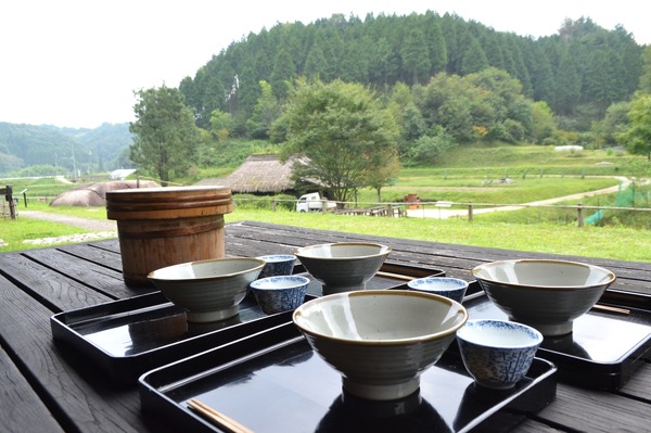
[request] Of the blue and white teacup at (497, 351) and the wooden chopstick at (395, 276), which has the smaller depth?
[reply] The blue and white teacup, it seems.
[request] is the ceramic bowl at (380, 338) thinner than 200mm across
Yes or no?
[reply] Yes.
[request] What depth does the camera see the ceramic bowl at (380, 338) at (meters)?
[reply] About 0.575m.
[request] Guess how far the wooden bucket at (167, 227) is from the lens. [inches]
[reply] 37.0in.
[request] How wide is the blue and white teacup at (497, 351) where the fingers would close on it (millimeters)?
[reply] roughly 72mm
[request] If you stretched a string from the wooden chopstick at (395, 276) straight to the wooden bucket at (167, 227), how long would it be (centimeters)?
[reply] Around 39.4cm.
